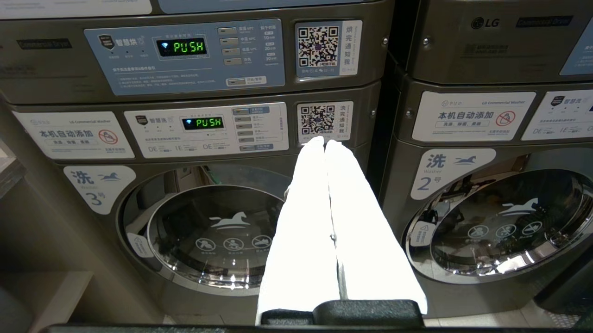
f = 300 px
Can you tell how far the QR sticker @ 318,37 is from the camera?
It's about 463mm away.

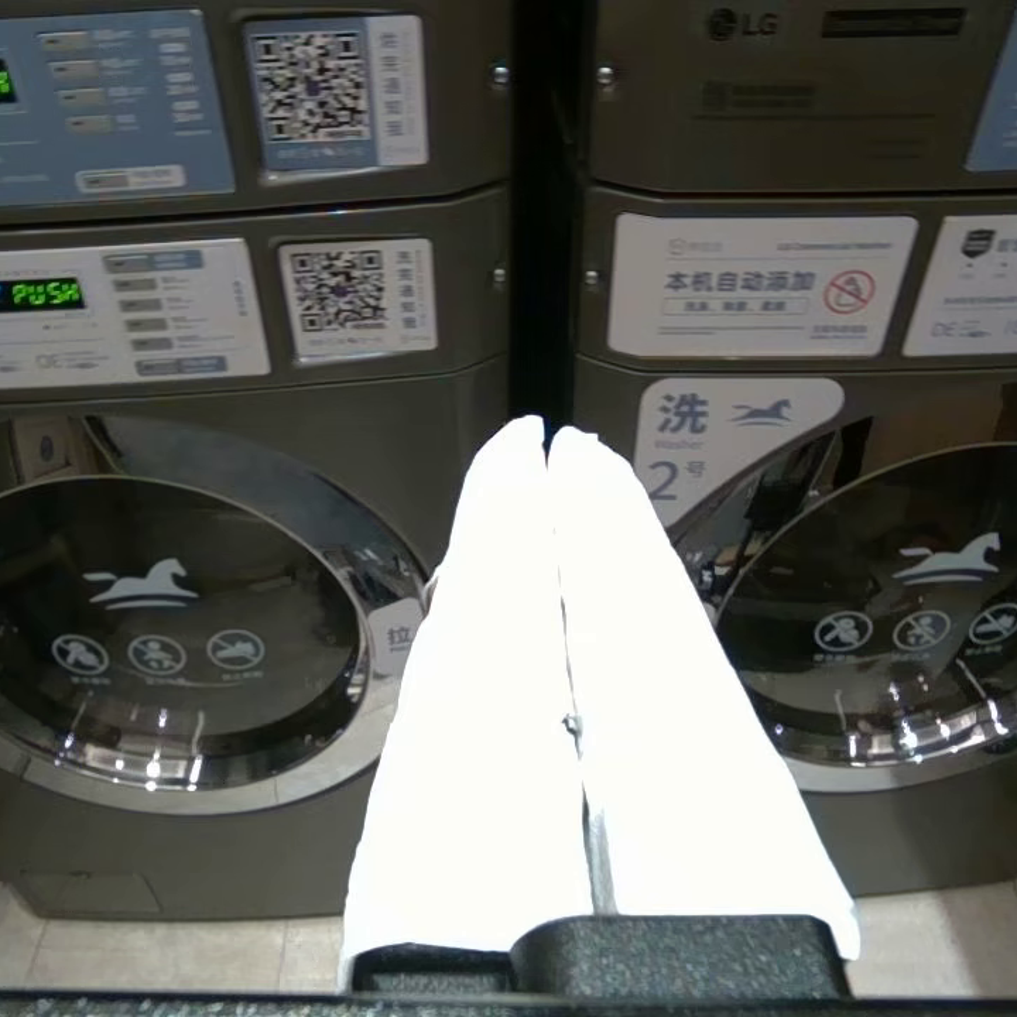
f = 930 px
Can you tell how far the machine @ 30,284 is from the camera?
It's about 620mm away.

